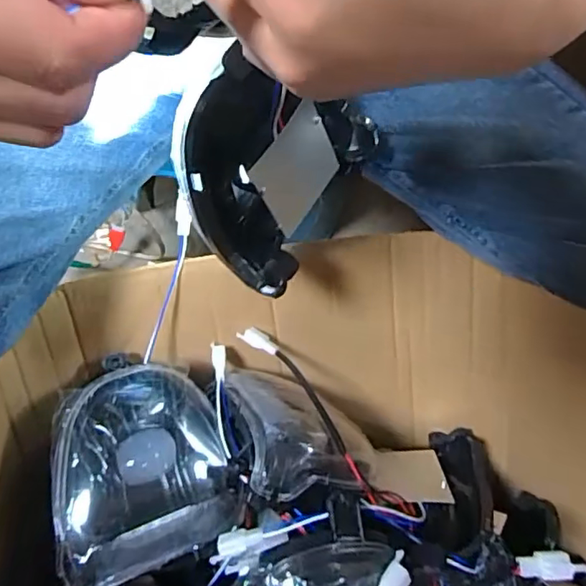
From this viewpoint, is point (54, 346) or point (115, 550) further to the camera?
point (54, 346)

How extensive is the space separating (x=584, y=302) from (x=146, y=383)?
0.973ft

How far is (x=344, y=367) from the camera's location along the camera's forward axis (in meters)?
0.515

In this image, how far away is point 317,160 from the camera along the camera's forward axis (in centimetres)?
32.8

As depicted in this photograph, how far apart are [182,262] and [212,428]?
127 mm

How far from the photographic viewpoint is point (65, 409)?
40.1 cm

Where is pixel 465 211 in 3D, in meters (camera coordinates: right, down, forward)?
(0.115, -0.057, 0.371)

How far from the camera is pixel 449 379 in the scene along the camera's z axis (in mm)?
510

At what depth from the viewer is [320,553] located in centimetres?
36.3

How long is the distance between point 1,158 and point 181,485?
10.10 inches

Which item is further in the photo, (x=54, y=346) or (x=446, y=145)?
(x=54, y=346)

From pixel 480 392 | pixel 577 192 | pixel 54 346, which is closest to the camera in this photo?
pixel 577 192

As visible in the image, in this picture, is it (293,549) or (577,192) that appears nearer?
(577,192)

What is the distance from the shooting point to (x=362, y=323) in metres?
0.491

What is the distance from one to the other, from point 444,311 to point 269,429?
0.585ft

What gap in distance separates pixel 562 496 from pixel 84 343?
1.308ft

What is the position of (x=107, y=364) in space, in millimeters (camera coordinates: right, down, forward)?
(-150, 54, 445)

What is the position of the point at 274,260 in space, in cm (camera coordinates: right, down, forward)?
(-1.3, -2.3, 35.5)

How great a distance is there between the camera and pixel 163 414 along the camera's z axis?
41.6 centimetres

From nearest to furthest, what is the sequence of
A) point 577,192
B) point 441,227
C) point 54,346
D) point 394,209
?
point 577,192, point 441,227, point 54,346, point 394,209

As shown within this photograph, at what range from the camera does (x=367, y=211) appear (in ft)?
2.190

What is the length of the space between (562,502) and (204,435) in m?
0.286

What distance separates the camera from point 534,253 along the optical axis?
0.348 meters
